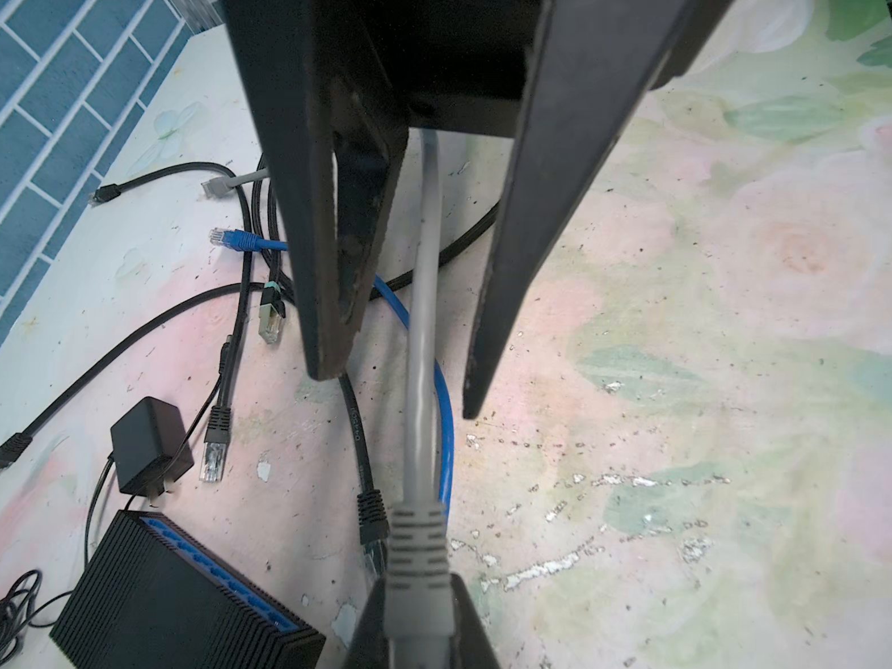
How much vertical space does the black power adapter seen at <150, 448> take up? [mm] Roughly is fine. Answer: 26 mm
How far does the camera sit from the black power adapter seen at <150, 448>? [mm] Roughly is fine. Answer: 235 mm
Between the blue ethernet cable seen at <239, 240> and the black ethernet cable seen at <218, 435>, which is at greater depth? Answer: The blue ethernet cable
